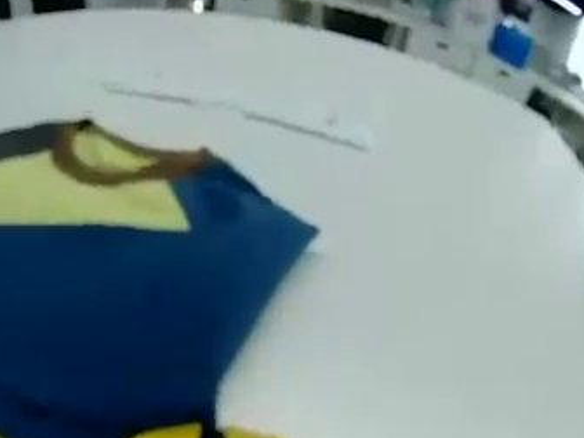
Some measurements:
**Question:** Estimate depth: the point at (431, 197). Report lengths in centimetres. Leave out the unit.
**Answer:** 29.2

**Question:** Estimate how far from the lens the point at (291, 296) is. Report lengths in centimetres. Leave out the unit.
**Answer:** 18.3

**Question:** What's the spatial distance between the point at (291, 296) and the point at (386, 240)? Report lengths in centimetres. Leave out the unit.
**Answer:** 8.5

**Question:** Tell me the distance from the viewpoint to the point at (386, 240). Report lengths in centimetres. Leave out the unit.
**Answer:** 23.4

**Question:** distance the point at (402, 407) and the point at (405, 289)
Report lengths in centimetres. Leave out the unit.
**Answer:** 7.4

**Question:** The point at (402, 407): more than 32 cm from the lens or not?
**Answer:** no

